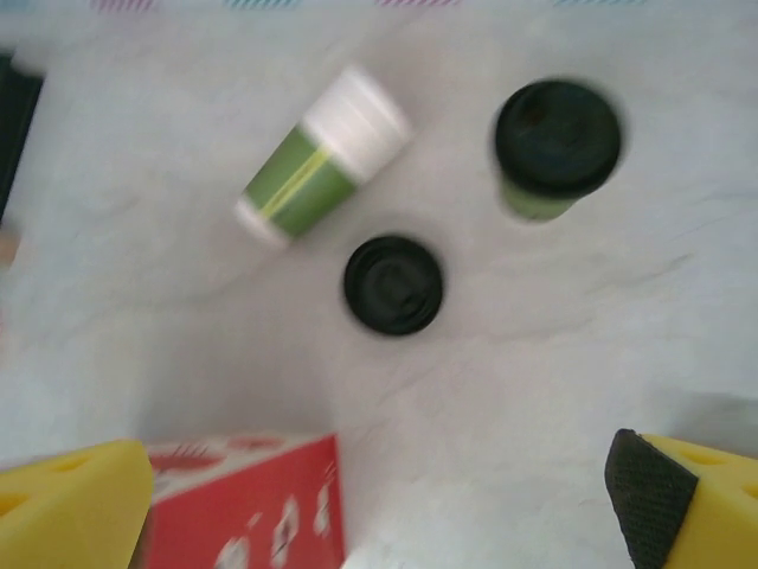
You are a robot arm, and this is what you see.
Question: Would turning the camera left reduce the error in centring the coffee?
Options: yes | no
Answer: no

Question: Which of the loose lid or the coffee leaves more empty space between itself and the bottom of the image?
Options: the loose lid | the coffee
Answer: the coffee

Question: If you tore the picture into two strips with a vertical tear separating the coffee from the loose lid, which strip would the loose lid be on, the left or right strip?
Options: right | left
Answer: left

